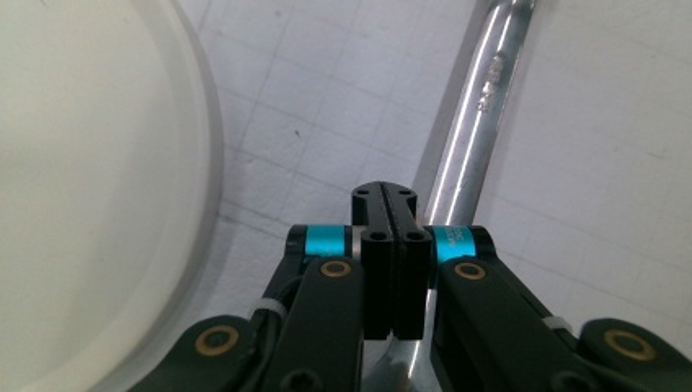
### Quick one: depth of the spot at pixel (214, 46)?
13.9 centimeters

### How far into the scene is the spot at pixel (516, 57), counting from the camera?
14.1 centimeters

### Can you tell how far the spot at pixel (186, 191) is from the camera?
13.0 centimeters

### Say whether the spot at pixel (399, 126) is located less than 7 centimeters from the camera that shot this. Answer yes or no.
No

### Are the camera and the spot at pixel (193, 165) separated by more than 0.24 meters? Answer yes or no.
No

